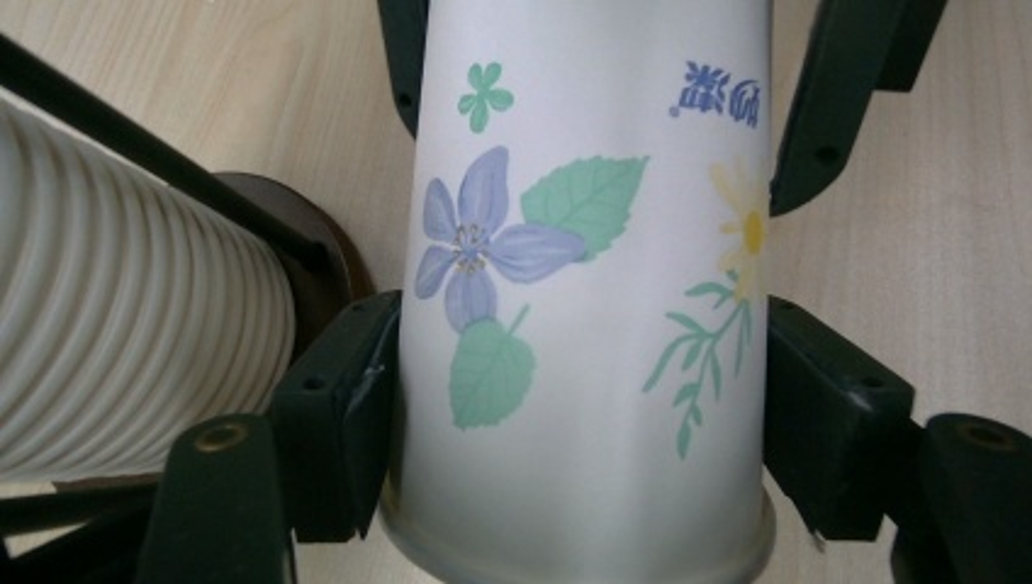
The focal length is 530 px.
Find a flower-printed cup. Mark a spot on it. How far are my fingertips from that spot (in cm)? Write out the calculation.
Where the fingertips would meet: at (564, 322), depth ≈ 11.2 cm
Flower-printed cup: at (575, 475), depth ≈ 5.0 cm
Ahead = object depth - fingertip depth = 5.0 - 11.2 = -6.2 cm
Right of the fingertips ≈ -0.5 cm
Down from the fingertips ≈ 1.1 cm
Distance = sqrt(ahead^2 + right^2 + down^2) = sqrt((-6.2)^2 + (-0.5)^2 + 1.1^2) = 6.3 cm
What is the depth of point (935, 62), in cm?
14.4
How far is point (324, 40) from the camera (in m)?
0.188
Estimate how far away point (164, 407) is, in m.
0.109
